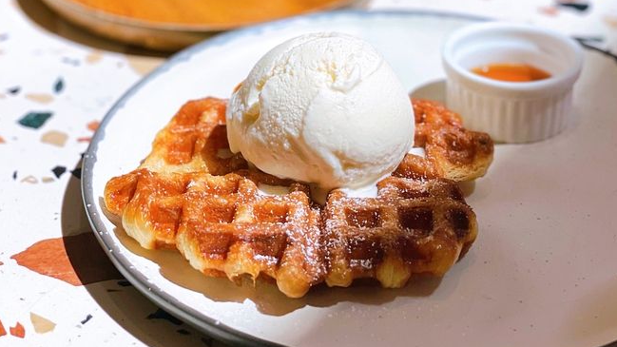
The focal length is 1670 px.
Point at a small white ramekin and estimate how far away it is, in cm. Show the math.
Pixel: (507, 96)
Endpoints: (443, 61), (571, 97)
Size in the image = √((571 − 443)² + (97 − 61)²) = 133 px
Actual size ≈ 4.4 cm
Distance from the camera = focal length × actual size ÷ size in the image = 1670 × 4.4 ÷ 133 = 55.2 cm
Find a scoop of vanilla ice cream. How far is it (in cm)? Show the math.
Pixel: (322, 113)
Endpoints: (227, 107), (414, 120)
Size in the image = √((414 − 227)² + (120 − 107)²) = 187 px
Actual size ≈ 5.7 cm
Distance from the camera = focal length × actual size ÷ size in the image = 1670 × 5.7 ÷ 187 = 50.9 cm
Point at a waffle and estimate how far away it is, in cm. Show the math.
Pixel: (287, 214)
Endpoints: (107, 186), (472, 238)
Size in the image = √((472 − 107)² + (238 − 186)²) = 369 px
Actual size ≈ 10.9 cm
Distance from the camera = focal length × actual size ÷ size in the image = 1670 × 10.9 ÷ 369 = 49.3 cm
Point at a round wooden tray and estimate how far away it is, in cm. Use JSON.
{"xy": [201, 12], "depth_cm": 64.1}
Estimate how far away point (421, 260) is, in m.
0.481
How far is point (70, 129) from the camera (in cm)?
57.3
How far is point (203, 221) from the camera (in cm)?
48.9
